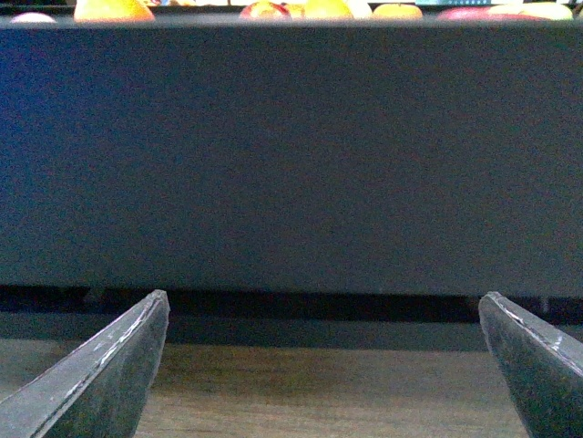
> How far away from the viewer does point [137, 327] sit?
Roughly 0.082 m.
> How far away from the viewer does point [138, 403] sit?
Roughly 0.084 m.
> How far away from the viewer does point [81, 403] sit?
Roughly 0.064 m.
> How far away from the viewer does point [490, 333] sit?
Roughly 0.096 m.
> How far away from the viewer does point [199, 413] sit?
Roughly 0.485 m.
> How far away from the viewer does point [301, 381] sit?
Roughly 0.519 m.
